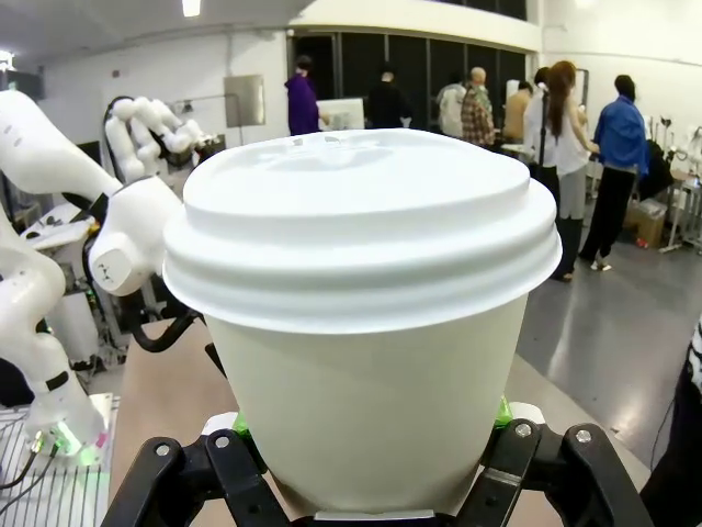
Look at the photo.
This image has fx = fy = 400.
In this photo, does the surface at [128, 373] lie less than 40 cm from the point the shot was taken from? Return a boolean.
false

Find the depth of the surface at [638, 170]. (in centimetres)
Maybe 251 cm.

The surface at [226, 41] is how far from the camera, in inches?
Close to 205 in.

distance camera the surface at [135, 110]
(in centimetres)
174 cm from the camera.

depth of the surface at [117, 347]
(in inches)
Approximately 83 in.

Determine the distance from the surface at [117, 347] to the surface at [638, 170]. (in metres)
Looks like 3.93 m.

